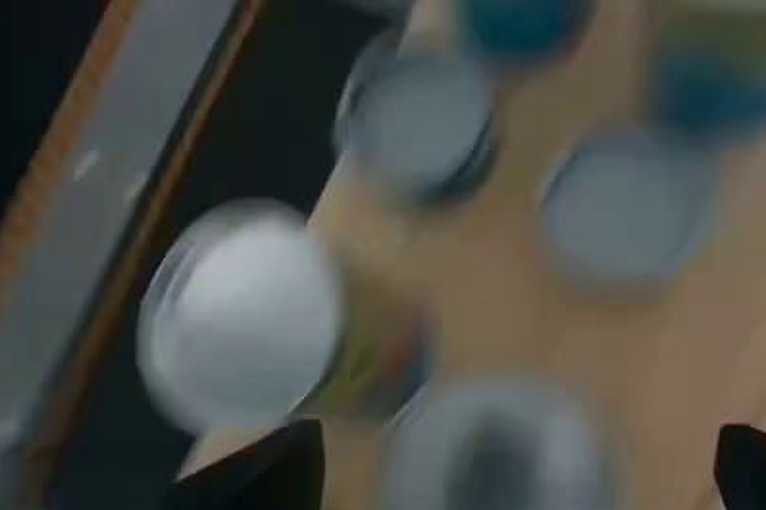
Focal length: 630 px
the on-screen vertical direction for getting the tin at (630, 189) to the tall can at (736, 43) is up
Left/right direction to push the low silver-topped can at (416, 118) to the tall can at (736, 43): right.
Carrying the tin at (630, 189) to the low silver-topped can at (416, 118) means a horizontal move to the left in the frame.
